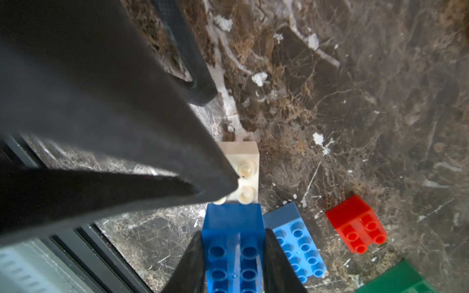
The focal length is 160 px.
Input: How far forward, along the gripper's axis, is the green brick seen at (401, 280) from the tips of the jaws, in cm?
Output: 3.0 cm more.
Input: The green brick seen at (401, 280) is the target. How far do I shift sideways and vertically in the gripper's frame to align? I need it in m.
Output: Move 0.168 m right and 0.099 m down.
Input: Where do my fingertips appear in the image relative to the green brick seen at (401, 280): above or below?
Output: The fingertips appear above the green brick seen at (401, 280) in the image.
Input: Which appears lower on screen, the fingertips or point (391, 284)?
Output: Point (391, 284) is lower in the photo.
